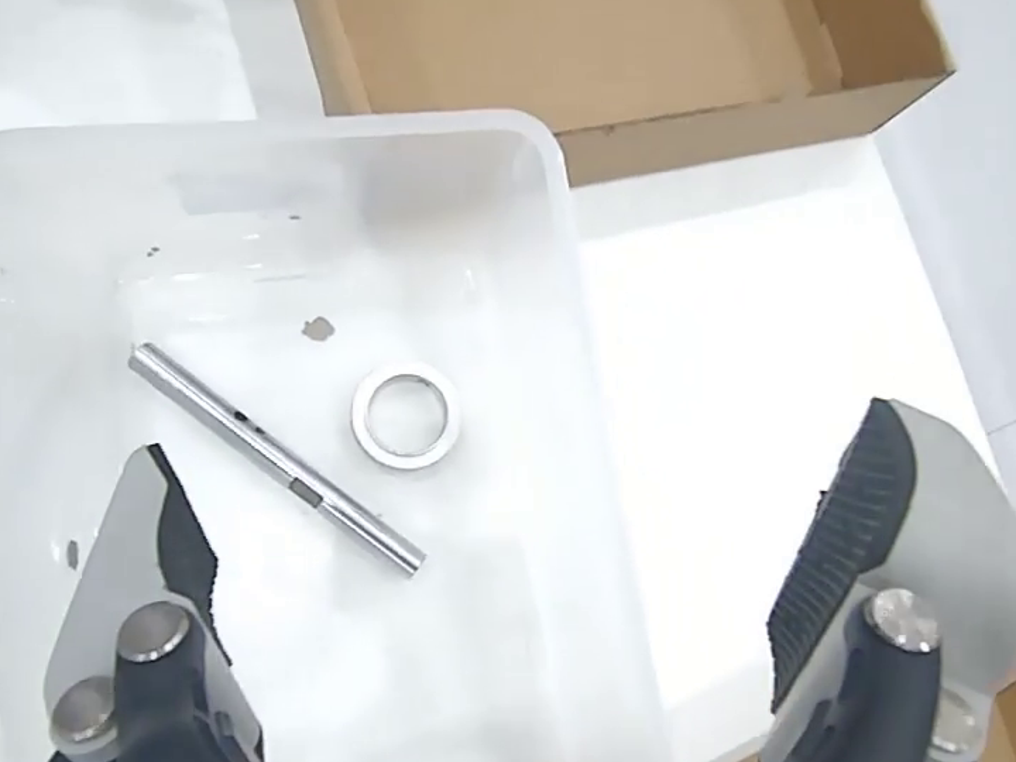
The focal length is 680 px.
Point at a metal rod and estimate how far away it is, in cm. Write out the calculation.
Location: (177, 383)
Edges: (132, 350), (418, 567)
Size in pixels = √((418 − 132)² + (567 − 350)²) = 359 px
Real size ≈ 15.4 cm
Depth = focal length × real size / size in pixels = 680 × 15.4 / 359 = 29.2 cm
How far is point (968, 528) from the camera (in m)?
0.081
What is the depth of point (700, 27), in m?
0.403
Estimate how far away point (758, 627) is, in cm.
35.0
